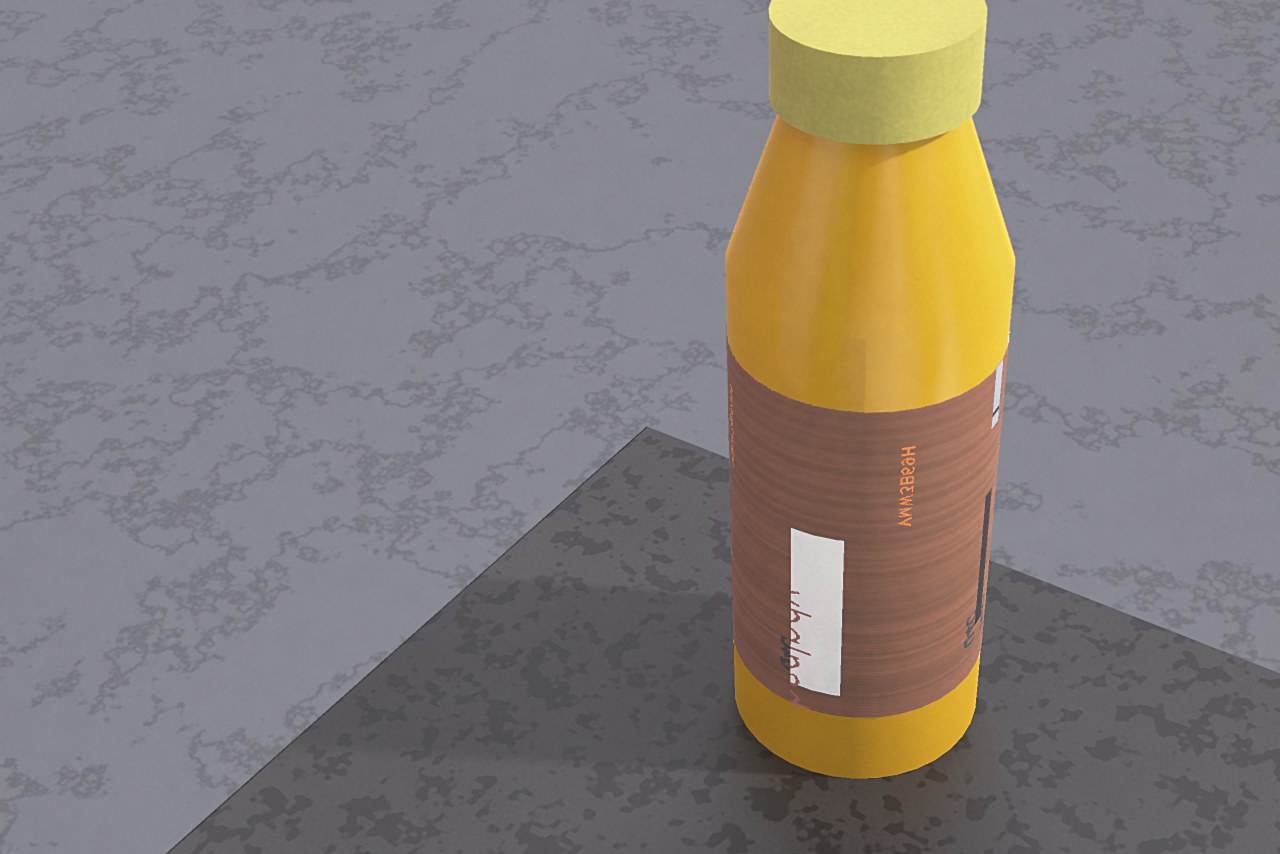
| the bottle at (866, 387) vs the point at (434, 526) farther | the point at (434, 526) |
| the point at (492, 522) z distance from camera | 173.7 centimeters |
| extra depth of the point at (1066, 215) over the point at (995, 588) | 178.1 centimeters |
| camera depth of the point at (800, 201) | 25.9 centimeters |
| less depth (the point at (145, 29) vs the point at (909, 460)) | the point at (909, 460) |
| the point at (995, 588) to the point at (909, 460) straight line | 8.7 centimeters |
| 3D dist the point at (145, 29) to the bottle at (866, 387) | 258.0 centimeters |
